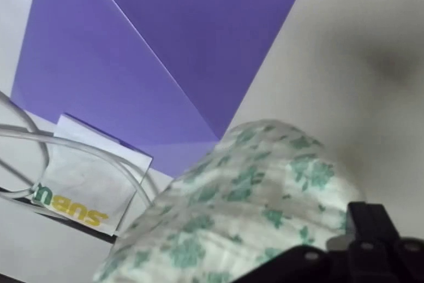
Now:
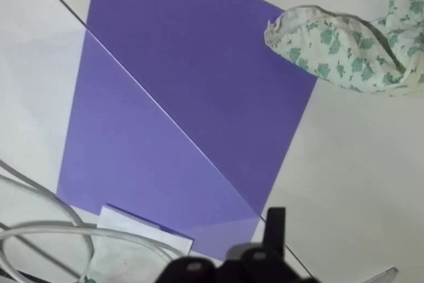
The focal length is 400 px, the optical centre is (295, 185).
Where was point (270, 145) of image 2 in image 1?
[235, 72]
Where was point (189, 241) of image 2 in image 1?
[148, 158]
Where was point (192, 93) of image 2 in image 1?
[161, 8]
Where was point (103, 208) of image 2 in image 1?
[61, 118]
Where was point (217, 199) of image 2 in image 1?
[179, 120]
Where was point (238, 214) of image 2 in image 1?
[198, 136]
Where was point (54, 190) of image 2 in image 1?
[8, 93]
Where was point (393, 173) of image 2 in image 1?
[347, 112]
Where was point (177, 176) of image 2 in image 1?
[140, 92]
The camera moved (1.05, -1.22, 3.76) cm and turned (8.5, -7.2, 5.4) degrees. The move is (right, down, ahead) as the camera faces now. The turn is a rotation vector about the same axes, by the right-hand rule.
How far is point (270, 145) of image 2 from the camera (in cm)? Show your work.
Same point in image 1: (235, 72)
Lens distortion: small
Without the rotation = (235, 72) rotated by (-8.5, 7.2, -5.4) degrees = (280, 138)
Parallax in x = 280 - 270 = 10 px
Pixels from centre = 280 - 295 = -15 px
Depth = (focal length · move right - pixels from centre · move ahead) / parallax = (400 · 1.05 - (-15) · 3.76) / 10 = (420 - (-56.4)) / 10 = 476.4 / 10 = 47.6 cm
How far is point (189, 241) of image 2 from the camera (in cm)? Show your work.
Same point in image 1: (148, 158)
Lens distortion: small
Without the rotation = (148, 158) rotated by (-8.5, 7.2, -5.4) degrees = (203, 229)
Parallax in x = 203 - 189 = 14 px
Pixels from centre = 203 - 295 = -92 px
Depth = (focal length · move right - pixels from centre · move ahead) / parallax = (400 · 1.05 - (-92) · 3.76) / 14 = (420 - (-345.92)) / 14 = 765.92 / 14 = 54.7 cm
